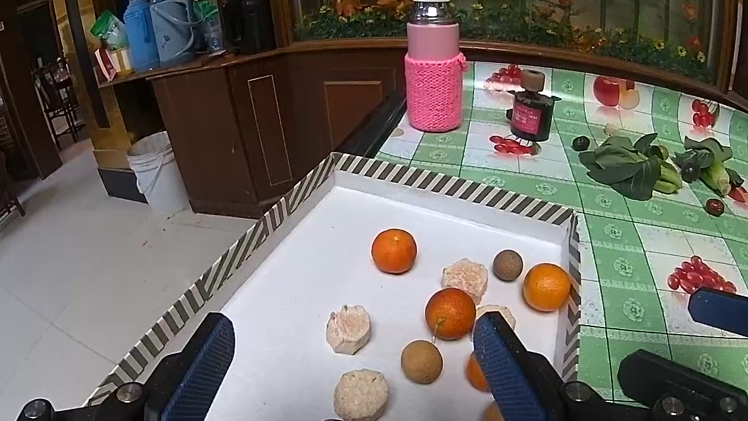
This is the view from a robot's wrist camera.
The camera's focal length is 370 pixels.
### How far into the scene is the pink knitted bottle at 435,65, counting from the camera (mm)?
415 mm

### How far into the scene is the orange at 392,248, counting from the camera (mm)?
247 mm

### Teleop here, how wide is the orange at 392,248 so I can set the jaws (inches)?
1.2 in

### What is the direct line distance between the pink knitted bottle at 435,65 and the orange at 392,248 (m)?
0.277 m

